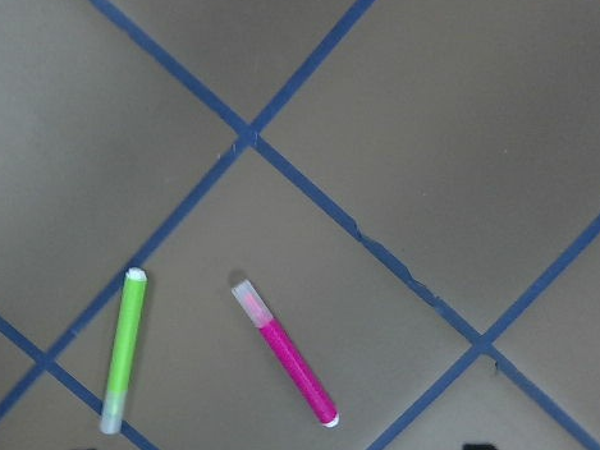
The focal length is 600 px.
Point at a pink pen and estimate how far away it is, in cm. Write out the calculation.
Location: (308, 384)
Edge pixels: (240, 284), (336, 424)
Size in pixels = sqrt((336 - 240)**2 + (424 - 284)**2) = 170 px
Actual size ~ 13.2 cm
Depth = focal length * actual size / size in pixels = 600 * 13.2 / 170 = 46.6 cm
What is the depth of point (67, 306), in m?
0.462
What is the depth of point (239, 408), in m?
0.469
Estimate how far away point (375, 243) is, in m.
0.445
